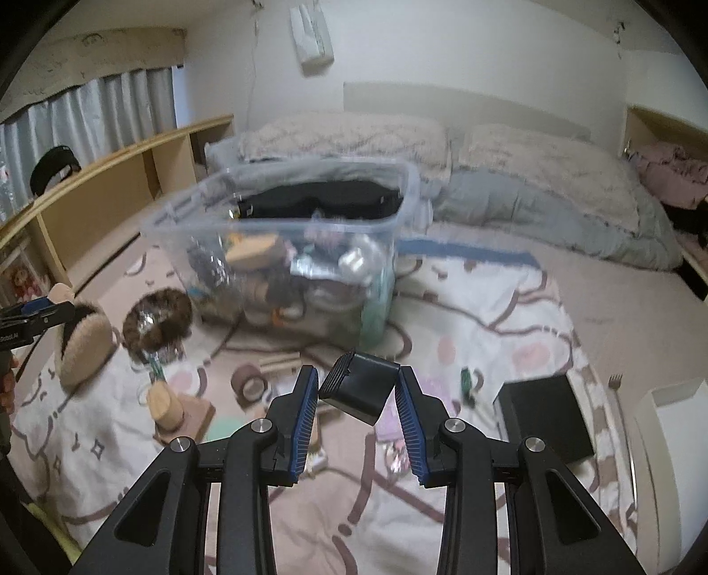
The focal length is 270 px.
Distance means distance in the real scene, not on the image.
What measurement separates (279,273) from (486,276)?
0.364 m

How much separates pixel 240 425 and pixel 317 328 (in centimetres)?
16.4

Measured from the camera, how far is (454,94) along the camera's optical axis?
890 millimetres

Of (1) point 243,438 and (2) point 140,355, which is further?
(2) point 140,355

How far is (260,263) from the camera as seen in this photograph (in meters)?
0.338

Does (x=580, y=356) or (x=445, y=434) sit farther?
(x=580, y=356)

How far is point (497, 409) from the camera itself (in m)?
0.271

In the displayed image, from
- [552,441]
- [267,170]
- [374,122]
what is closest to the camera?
[552,441]

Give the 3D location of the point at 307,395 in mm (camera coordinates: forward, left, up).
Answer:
(96, 17, -40)

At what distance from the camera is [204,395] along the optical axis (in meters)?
0.311

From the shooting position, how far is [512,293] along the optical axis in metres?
0.433

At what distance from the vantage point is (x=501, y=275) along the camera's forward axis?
46.4cm

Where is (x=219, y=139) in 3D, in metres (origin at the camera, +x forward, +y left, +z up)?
(1.157, 0.695, 0.781)

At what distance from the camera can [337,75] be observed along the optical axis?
0.927m

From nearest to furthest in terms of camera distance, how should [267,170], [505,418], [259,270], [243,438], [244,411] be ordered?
[243,438] → [505,418] → [244,411] → [259,270] → [267,170]

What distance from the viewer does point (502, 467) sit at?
0.057 meters

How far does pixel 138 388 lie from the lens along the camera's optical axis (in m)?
0.304

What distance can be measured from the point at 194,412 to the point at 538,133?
1239mm

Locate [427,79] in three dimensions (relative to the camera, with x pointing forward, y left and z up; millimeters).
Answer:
(876, -300, 876)

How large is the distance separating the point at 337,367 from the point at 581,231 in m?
0.867

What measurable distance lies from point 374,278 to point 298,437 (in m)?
0.239

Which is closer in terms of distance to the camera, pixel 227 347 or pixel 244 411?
pixel 244 411

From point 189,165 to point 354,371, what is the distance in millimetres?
1196
